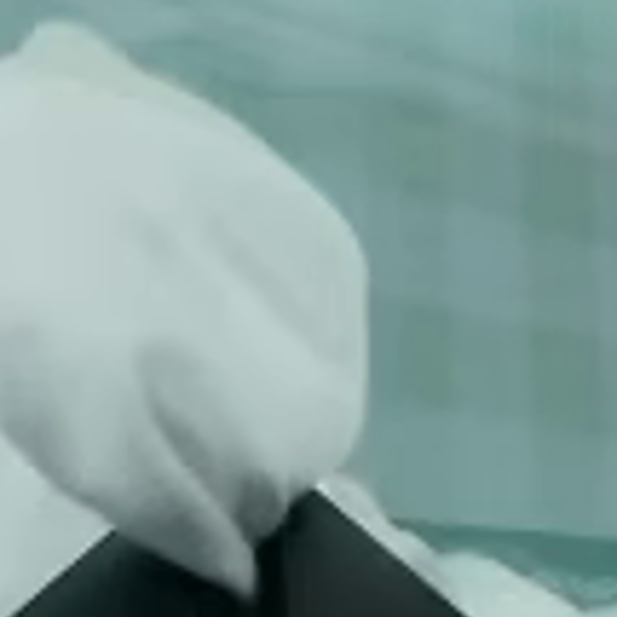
Q1. Give the depth of pixel (239, 25) relative to the camera.
A1. 0.490 m.

Q2. Can you see whether pixel (567, 129) or pixel (291, 100) is farther from the camera?
A2. Pixel (567, 129).

Q3. Estimate the distance between the camera and pixel (475, 112).
A3. 0.547 m.

Q4. From this vantage point, how far off is pixel (354, 147)?
A4. 0.507 m.

Q5. Depth estimate for pixel (452, 371), please.
A5. 0.509 m.

Q6. What is the distance between the camera and pixel (141, 49)?
A6. 0.464 m.

Q7. Let me check the distance from pixel (239, 25) to pixel (452, 371).
A7. 0.147 m.

